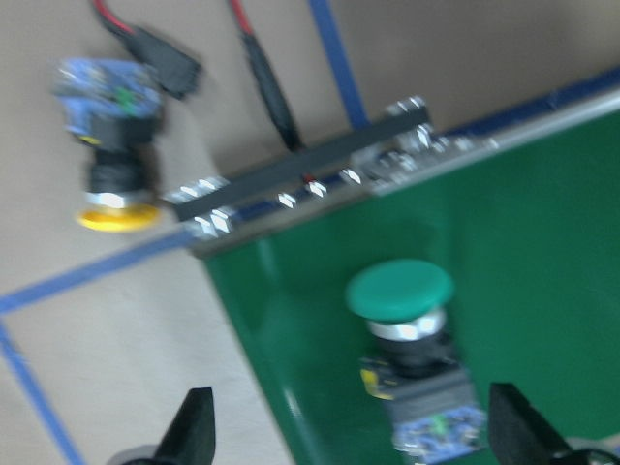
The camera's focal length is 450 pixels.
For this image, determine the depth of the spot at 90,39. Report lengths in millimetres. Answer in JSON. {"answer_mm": 227}
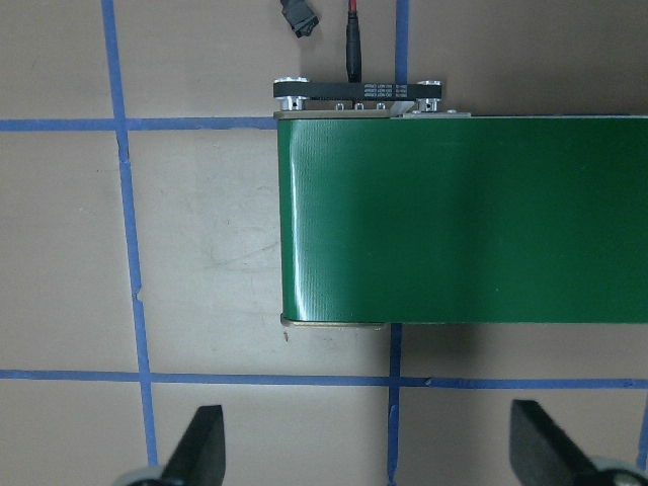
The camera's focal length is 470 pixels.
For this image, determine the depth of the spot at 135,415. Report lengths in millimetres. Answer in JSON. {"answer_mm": 466}
